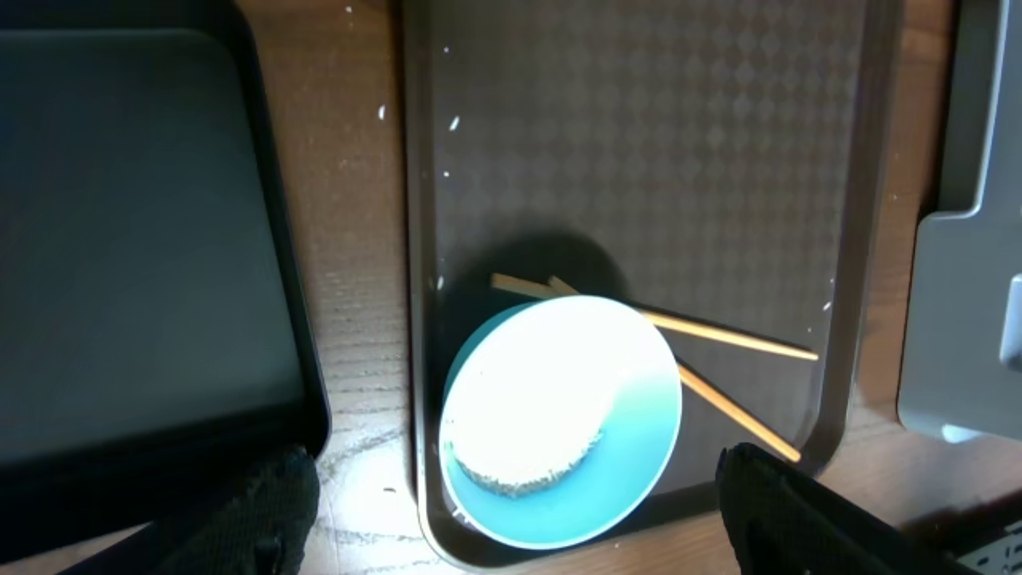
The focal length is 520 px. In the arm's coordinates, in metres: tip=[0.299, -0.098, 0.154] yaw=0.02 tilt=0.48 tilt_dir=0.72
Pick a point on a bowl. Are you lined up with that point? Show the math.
Bowl: at (577, 342)
Where the gripper would land: (383, 309)
Gap right in the image ~ 0.098 m
Gap up in the image ~ -0.021 m
Image right, in the arm's axes = (cos(yaw), sin(yaw)) = (cos(0.02), sin(0.02)) = (1.000, 0.020)
Image up, in the arm's axes = (-sin(yaw), cos(yaw)) = (-0.020, 1.000)
Move = gap right * image right + gap up * image up = 0.098 * (1.000, 0.020) + (-0.021) * (-0.020, 1.000) = (0.098, -0.019) m
Target = tip + move = (0.299, -0.098) + (0.098, -0.019) = (0.397, -0.117) m
Distance to move = sqrt(0.098**2 + (-0.019)**2) = 0.100 m
Lined up (within 0.02 m)? 0.100 >= 0.02, so no
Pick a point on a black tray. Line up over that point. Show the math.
Black tray: at (162, 380)
Where the gripper would land: (383, 309)
Gap right in the image ~ -0.092 m
Gap up in the image ~ -0.025 m
Image right, in the arm's axes = (cos(yaw), sin(yaw)) = (cos(0.02), sin(0.02)) = (1.000, 0.020)
Image up, in the arm's axes = (-sin(yaw), cos(yaw)) = (-0.020, 1.000)
Move = gap right * image right + gap up * image up = -0.092 * (1.000, 0.020) + (-0.025) * (-0.020, 1.000) = (-0.091, -0.027) m
Target = tip + move = (0.299, -0.098) + (-0.091, -0.027) = (0.208, -0.125) m
Distance to move = sqrt((-0.091)**2 + (-0.027)**2) = 0.095 m
Lined up before moving (within 0.02 m)? 0.095 >= 0.02, so no
